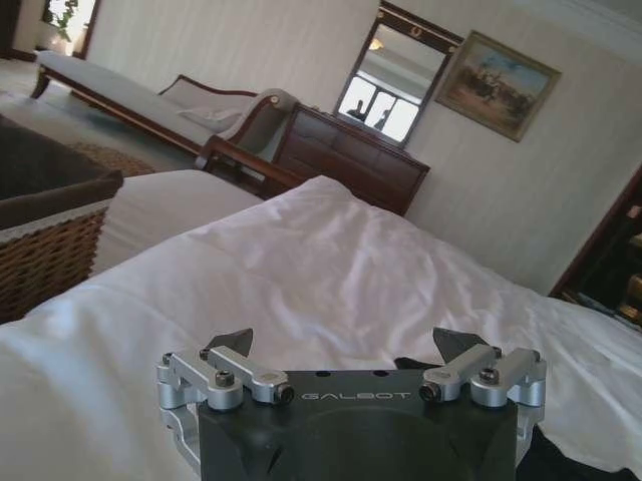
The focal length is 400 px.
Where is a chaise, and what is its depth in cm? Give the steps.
Location: (193, 112)
Edges: (36, 88), (277, 128)
Size in the image = sqrt((277 - 36)**2 + (128 - 88)**2) = 244 px
Physical size ~ 186.0 cm
Distance from the camera = focal length * physical size / size in the image = 400 * 186.0 / 244 = 304.9 cm
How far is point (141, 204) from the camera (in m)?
1.036
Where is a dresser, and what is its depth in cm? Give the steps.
Location: (319, 144)
Edges: (284, 131), (416, 192)
Size in the image = sqrt((416 - 284)**2 + (192 - 131)**2) = 145 px
Physical size ~ 111.4 cm
Distance from the camera = focal length * physical size / size in the image = 400 * 111.4 / 145 = 307.3 cm
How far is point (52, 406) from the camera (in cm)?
22.9
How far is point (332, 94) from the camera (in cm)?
339.3
